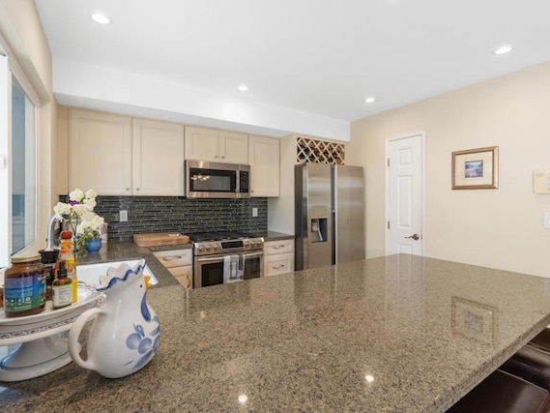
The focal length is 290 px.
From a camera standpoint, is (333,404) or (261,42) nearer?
(333,404)

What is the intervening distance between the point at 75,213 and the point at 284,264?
90.3 inches

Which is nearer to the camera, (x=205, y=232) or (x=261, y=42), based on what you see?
(x=261, y=42)

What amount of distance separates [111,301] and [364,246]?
347 cm

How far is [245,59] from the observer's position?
7.44 ft

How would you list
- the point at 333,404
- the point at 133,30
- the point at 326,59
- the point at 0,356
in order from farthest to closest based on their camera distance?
1. the point at 326,59
2. the point at 133,30
3. the point at 0,356
4. the point at 333,404

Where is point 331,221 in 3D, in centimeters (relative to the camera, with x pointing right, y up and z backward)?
(68, -18, -350)

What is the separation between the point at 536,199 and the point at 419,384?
249 cm

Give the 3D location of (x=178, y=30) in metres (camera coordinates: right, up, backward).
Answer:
(-0.63, 1.15, -1.89)

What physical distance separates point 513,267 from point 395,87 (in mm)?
1894

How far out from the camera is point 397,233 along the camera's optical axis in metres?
3.35

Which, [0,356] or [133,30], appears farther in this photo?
[133,30]

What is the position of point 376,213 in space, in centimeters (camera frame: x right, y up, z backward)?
(126, -8, -359)

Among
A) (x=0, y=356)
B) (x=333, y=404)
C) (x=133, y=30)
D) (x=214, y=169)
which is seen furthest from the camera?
(x=214, y=169)

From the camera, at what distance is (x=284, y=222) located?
371cm

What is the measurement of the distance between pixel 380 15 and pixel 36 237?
8.94 feet

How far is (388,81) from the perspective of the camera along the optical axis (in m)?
2.66

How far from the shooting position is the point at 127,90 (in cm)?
250

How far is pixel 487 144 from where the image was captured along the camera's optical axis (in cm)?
260

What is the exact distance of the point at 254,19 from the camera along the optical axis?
179 cm

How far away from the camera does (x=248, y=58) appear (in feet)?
7.39

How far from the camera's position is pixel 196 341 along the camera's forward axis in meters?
0.79

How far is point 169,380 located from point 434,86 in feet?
10.3
